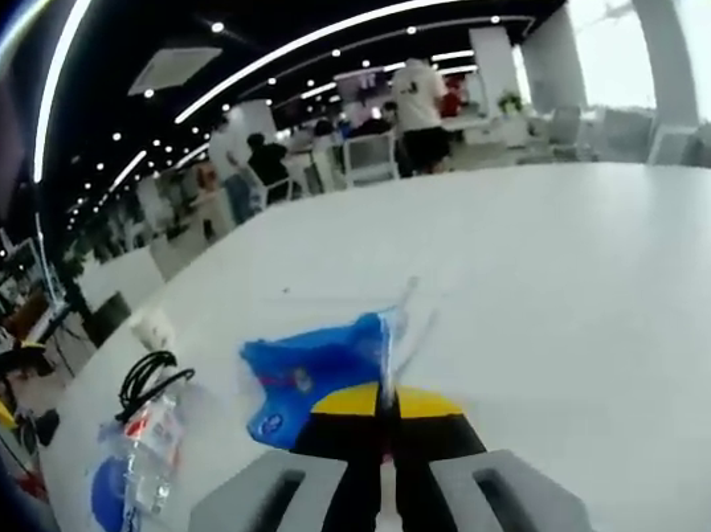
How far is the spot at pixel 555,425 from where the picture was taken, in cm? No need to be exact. 13 cm.
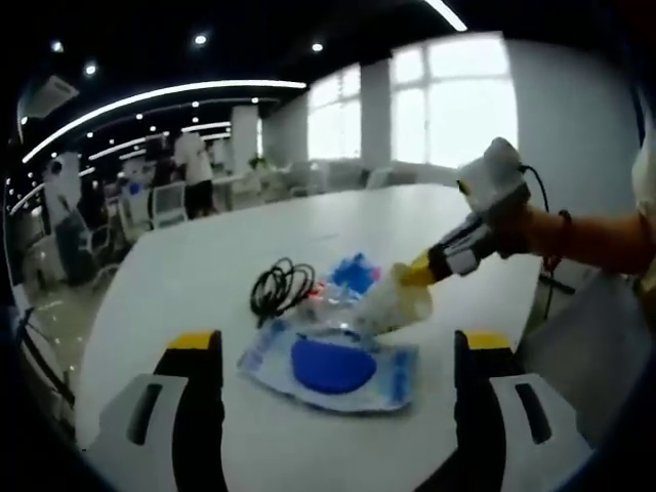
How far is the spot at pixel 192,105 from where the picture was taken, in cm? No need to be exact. 343 cm.
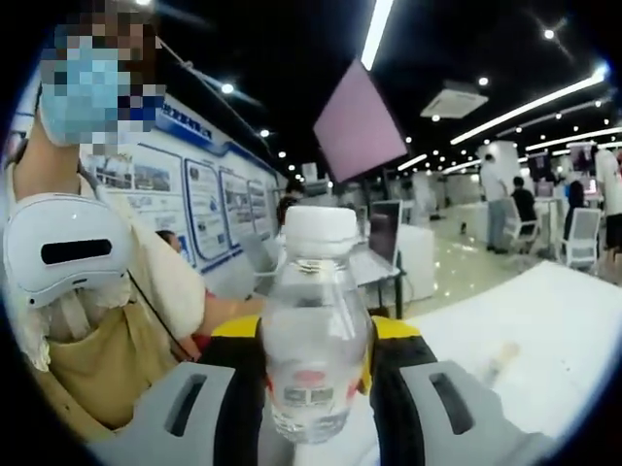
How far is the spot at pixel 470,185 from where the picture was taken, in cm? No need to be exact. 407 cm.
